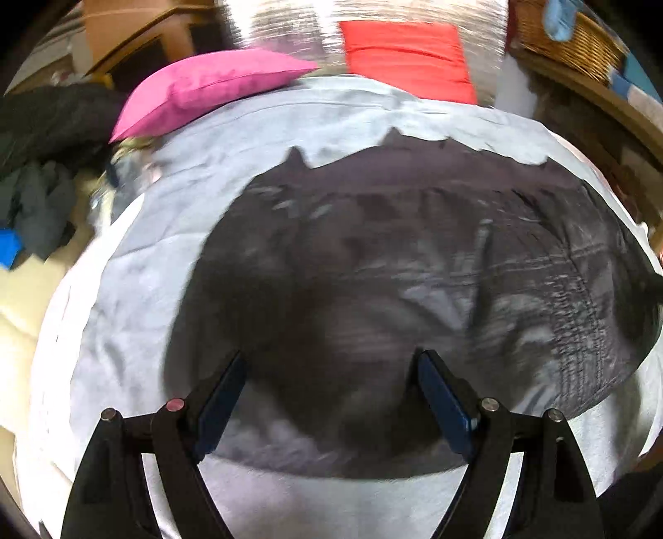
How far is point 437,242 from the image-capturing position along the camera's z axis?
15.4cm

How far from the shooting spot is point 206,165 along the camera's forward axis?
1.366ft

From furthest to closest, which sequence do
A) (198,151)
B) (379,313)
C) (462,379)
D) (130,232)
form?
1. (198,151)
2. (130,232)
3. (379,313)
4. (462,379)

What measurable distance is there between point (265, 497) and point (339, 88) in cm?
63.8

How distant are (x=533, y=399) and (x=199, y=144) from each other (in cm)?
61.1

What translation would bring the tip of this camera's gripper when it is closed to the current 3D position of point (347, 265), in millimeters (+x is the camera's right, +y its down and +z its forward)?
(11, -46, 24)

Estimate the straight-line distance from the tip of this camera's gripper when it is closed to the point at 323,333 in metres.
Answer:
0.010

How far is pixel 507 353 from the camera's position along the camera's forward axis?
10.8 centimetres

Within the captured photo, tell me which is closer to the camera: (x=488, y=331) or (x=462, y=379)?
(x=462, y=379)

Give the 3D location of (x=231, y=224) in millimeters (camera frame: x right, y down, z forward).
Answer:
(-82, -50, 195)

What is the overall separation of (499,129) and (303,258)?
535 millimetres

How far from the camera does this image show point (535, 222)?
0.162m

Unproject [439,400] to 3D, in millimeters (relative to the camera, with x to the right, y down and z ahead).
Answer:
(41, 44, 83)

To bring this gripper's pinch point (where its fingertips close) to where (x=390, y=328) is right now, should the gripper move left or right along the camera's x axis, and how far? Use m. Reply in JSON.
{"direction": "right", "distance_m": 0.031}

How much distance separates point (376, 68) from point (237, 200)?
0.672 metres

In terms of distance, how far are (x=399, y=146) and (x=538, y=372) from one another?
29.6cm

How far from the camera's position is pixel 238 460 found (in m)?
0.106

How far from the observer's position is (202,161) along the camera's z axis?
430 millimetres

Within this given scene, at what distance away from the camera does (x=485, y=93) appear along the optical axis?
653mm

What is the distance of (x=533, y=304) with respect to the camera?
114mm

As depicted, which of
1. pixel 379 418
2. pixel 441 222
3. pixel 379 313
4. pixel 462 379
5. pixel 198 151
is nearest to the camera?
pixel 462 379

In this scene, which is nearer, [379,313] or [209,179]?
[379,313]

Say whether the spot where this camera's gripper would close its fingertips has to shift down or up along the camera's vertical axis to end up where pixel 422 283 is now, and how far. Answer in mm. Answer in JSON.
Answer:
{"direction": "up", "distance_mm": 35}

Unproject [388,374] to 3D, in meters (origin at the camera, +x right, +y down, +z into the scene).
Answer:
(0.027, 0.043, 0.114)

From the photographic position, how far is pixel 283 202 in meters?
0.219

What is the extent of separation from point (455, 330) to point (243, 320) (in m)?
0.119

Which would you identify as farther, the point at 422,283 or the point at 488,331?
the point at 422,283
